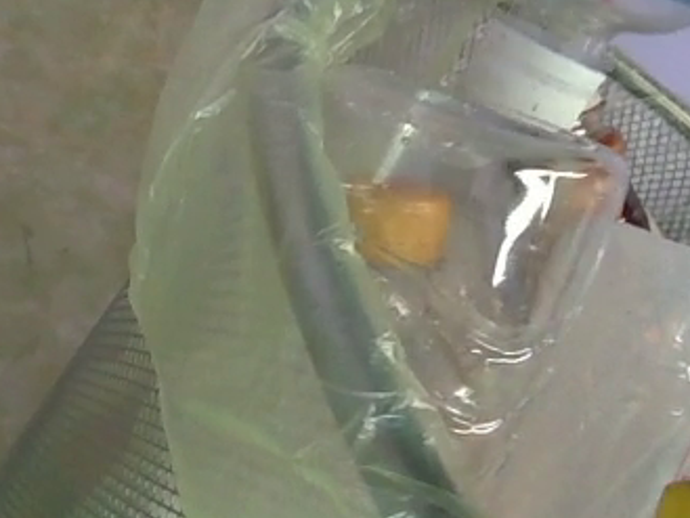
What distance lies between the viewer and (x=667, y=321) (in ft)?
0.672

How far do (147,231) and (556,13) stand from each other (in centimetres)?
11.5

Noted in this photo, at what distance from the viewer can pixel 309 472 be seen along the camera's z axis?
0.106 meters

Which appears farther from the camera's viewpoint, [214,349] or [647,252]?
[647,252]

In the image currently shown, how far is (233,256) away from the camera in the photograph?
0.125m

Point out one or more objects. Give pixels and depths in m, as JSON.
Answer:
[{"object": "liner", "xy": [229, 254], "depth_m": 0.126}]

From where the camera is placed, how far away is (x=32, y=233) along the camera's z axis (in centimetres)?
44.7

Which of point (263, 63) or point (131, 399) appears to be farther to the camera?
point (131, 399)

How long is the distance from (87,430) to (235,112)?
0.109 m

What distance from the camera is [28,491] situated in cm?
23.1

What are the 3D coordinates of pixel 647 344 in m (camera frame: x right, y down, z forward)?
(0.070, 0.020, 0.206)

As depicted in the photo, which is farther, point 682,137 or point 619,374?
point 682,137

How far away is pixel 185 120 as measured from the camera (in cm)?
14.0

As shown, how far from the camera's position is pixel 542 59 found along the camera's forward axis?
210 millimetres

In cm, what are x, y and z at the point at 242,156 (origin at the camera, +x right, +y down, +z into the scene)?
(-1.6, -1.6, 12.8)

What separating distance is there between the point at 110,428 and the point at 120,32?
0.494 meters

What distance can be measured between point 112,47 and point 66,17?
0.132 feet

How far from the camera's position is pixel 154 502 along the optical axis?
0.168m
